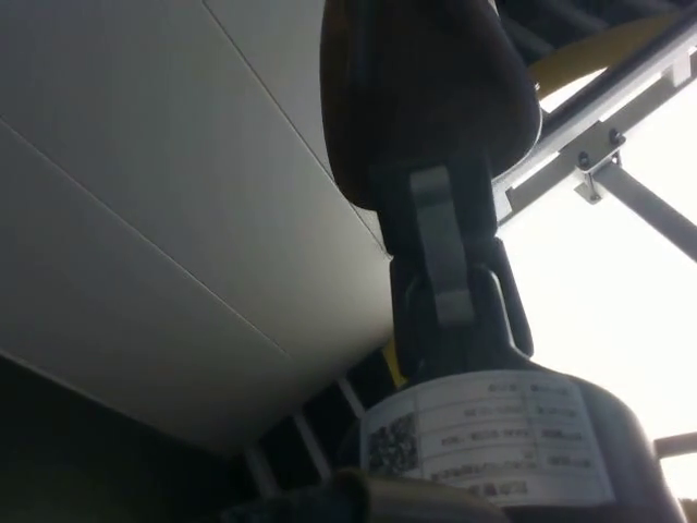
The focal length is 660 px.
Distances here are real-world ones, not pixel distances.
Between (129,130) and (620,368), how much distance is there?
112.8 centimetres

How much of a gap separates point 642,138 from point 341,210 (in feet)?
2.42

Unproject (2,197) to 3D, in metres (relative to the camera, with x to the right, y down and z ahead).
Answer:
(-0.542, -0.117, 1.042)

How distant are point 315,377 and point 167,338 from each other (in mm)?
452

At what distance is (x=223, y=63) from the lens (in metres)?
1.03

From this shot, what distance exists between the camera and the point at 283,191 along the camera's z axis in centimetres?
122.6

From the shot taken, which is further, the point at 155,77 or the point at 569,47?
the point at 569,47

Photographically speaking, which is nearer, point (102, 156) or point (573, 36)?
point (102, 156)

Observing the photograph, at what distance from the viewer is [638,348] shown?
146.1cm

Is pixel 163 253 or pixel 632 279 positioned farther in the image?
pixel 632 279

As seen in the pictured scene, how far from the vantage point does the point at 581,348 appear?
60.92 inches

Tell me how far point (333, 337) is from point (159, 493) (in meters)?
0.52

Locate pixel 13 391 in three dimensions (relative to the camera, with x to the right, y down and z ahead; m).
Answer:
(-0.614, 0.216, 1.218)

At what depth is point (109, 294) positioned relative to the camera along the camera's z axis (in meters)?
1.24

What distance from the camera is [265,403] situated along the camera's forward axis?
169.6 cm

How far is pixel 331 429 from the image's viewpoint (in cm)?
170.4

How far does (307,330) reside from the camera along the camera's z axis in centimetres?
155.5

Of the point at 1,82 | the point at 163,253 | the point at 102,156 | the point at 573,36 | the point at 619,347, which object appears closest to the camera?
the point at 1,82

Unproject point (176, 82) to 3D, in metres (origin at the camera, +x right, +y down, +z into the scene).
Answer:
(-0.266, -0.293, 1.022)

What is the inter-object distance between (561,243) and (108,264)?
3.420 feet

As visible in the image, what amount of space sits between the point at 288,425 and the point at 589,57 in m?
1.19

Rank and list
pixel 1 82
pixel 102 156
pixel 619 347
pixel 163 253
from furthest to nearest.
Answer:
pixel 619 347
pixel 163 253
pixel 102 156
pixel 1 82

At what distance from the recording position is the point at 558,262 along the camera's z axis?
5.316ft
